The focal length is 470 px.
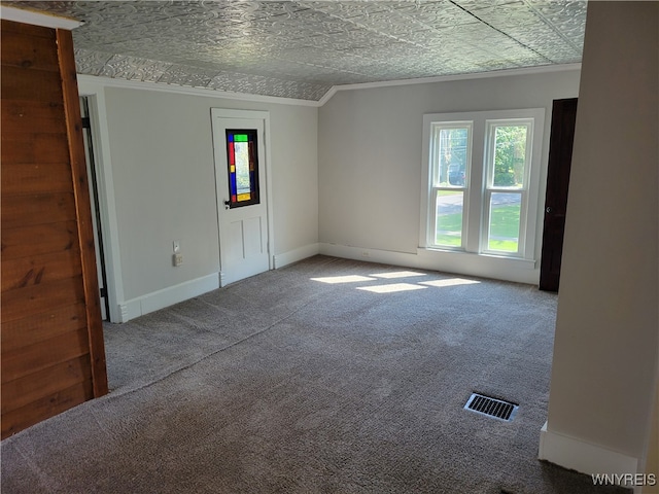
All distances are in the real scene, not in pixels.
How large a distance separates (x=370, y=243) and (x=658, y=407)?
487 cm

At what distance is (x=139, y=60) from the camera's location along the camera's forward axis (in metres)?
3.93

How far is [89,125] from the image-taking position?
4.05 meters

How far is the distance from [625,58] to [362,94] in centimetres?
439

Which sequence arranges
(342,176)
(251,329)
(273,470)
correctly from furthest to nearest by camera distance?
(342,176)
(251,329)
(273,470)

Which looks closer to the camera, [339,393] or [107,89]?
[339,393]

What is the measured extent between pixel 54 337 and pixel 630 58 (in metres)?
3.36

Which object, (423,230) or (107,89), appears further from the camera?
(423,230)

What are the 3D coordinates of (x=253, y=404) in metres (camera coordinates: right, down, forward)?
(-0.49, 1.02, 3.01)

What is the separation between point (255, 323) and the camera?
14.3 ft

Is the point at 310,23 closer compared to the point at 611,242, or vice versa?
the point at 611,242

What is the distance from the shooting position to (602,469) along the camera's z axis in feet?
7.57

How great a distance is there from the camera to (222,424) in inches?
110

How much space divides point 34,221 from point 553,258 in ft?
15.9

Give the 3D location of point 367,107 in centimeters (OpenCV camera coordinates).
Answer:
(50, -184, 615)

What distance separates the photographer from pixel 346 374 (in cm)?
339

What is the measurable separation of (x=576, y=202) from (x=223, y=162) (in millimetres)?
3949

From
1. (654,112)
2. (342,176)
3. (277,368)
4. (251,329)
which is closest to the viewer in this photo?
(654,112)

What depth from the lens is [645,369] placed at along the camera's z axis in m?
2.15

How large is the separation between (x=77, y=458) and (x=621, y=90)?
325cm

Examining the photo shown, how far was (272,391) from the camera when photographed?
3164 mm

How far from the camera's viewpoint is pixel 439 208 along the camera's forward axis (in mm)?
5941

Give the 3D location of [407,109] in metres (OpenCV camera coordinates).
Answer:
(0.98, -1.73, 5.86)
